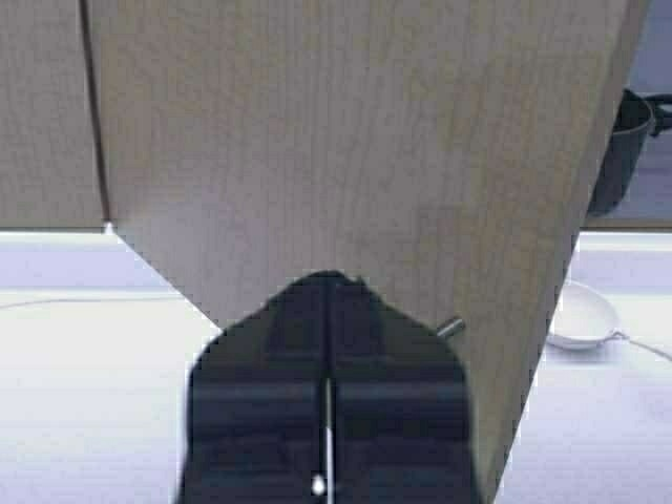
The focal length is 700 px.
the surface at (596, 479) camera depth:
88 centimeters
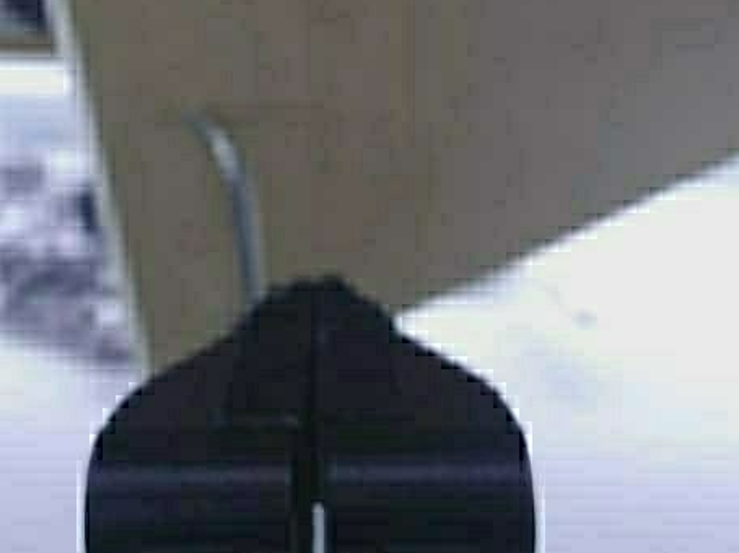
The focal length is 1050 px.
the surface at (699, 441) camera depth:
84 centimeters
